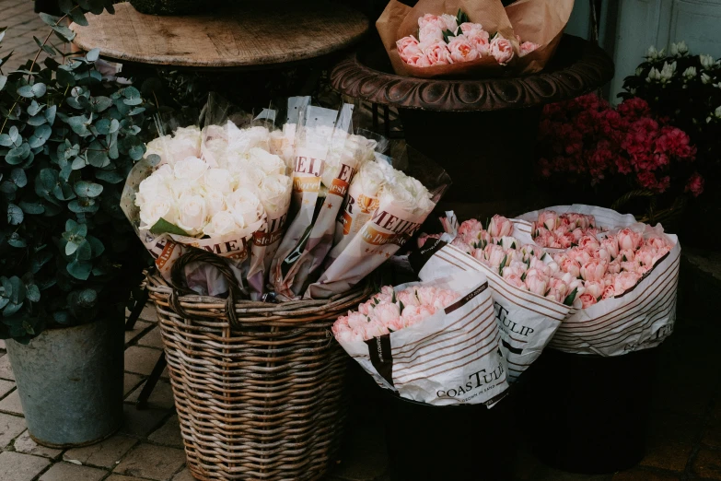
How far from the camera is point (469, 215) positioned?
2.70m

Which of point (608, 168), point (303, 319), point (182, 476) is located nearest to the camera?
point (303, 319)

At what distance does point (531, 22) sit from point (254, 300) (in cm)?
143

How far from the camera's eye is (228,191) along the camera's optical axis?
79.2 inches

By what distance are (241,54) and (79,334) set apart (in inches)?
41.5

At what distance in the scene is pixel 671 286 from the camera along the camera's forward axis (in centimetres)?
218

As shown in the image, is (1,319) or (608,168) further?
(608,168)

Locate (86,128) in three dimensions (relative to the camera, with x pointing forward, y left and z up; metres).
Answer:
(2.23, 0.81, 0.33)

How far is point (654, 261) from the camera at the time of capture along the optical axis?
2211mm

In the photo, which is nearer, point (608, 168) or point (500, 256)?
point (500, 256)

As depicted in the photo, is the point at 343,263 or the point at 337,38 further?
the point at 337,38

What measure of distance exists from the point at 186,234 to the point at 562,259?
1.11 meters

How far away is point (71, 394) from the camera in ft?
8.34

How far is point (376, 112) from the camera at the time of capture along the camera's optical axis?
3377 millimetres

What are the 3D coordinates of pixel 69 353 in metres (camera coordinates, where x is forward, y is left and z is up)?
(2.47, 0.95, -0.37)

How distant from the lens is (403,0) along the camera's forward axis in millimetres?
3783

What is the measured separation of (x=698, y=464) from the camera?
246cm

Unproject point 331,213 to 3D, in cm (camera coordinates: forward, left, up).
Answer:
(212, 8, 8)

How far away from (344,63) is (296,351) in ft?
3.67

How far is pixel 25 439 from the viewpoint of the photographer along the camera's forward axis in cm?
268

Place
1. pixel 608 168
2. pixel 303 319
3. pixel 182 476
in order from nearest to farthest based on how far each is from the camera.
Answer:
1. pixel 303 319
2. pixel 182 476
3. pixel 608 168

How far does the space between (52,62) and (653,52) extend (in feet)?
8.11

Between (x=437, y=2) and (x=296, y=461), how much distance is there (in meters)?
1.66
